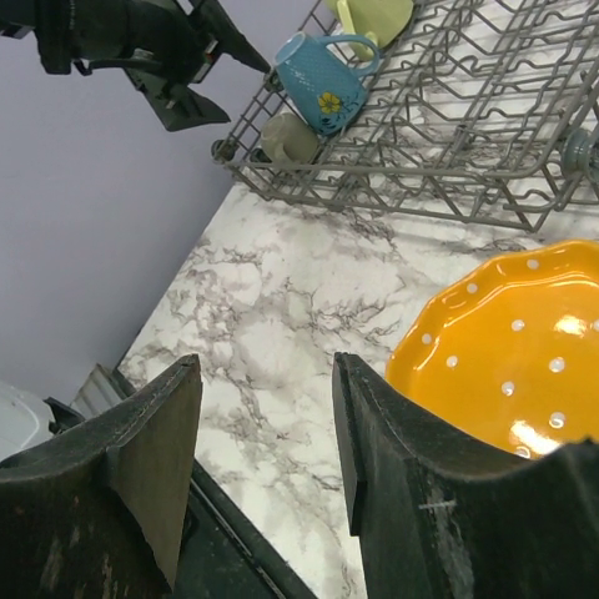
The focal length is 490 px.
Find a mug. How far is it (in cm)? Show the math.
Pixel: (325, 87)
Edges: (308, 35), (359, 110)
Size in pixels = √((359 - 308)² + (110 - 35)²) = 91 px
Real size ≈ 10.5 cm
Depth = focal length · real size / size in pixels = 490 · 10.5 / 91 = 56.5 cm
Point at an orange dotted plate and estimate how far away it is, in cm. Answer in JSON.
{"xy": [552, 348], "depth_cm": 28.2}
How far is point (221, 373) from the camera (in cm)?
55.7
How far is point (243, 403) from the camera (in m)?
0.509
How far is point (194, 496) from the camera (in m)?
0.494
